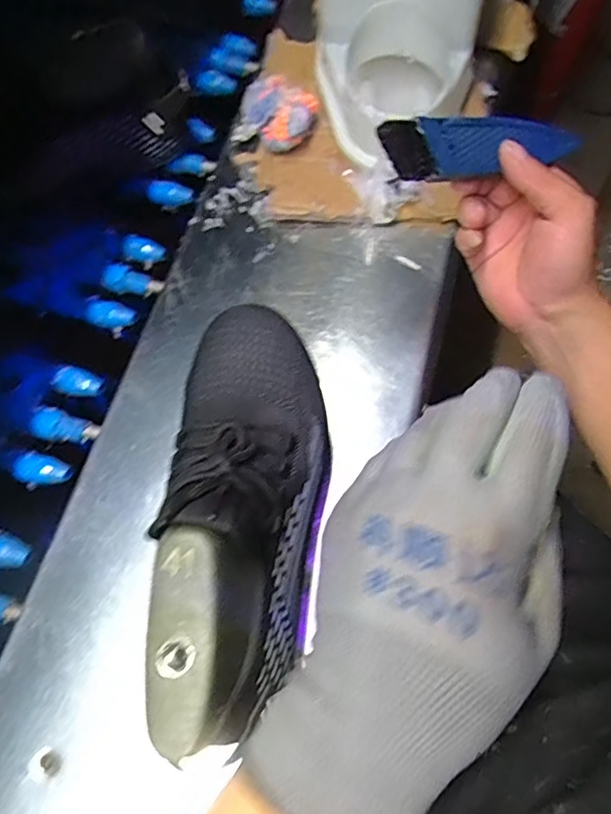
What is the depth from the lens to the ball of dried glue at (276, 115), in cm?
49.6
